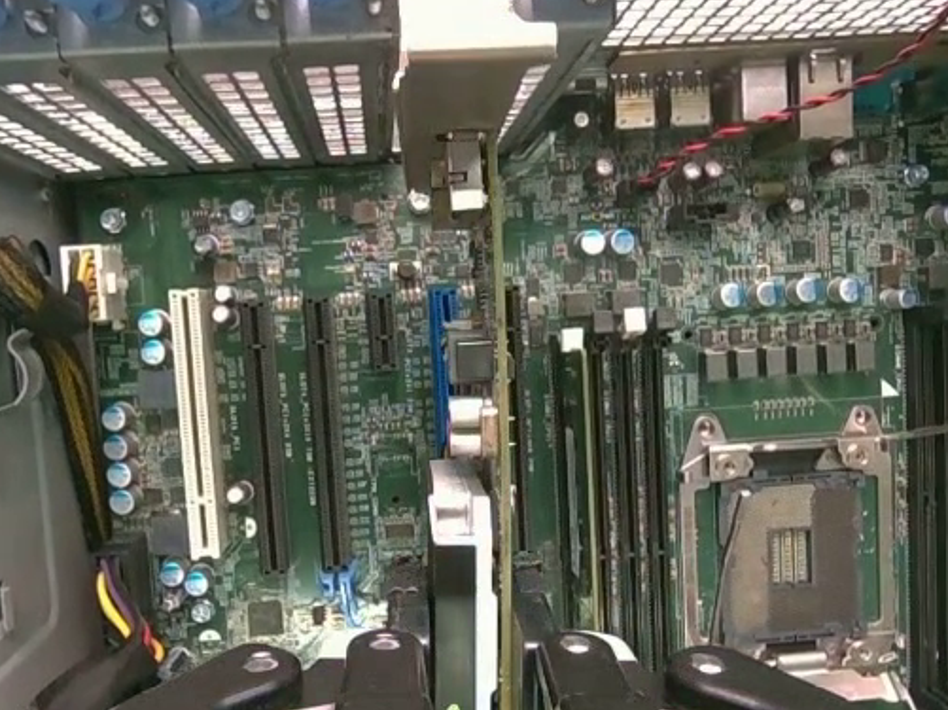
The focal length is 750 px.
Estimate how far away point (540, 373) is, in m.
0.25
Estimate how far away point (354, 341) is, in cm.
24.9
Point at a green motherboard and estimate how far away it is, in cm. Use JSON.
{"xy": [292, 241], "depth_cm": 24.6}
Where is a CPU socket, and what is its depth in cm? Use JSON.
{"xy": [791, 553], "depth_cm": 25.9}
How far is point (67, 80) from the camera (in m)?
0.15
